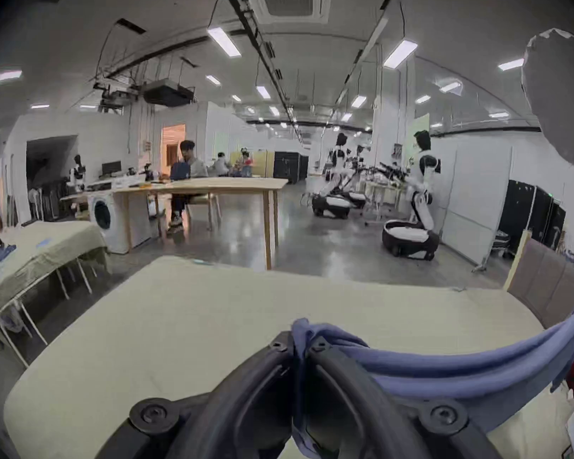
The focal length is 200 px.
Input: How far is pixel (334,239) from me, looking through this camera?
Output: Close to 2611 mm.
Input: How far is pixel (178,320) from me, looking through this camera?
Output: Close to 533 mm.
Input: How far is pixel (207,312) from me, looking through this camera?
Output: Close to 589 mm.
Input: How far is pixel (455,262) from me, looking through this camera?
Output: Close to 2025 mm.
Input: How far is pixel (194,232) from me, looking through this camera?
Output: Close to 2637 mm.
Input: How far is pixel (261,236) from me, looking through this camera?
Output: Close to 2644 mm.
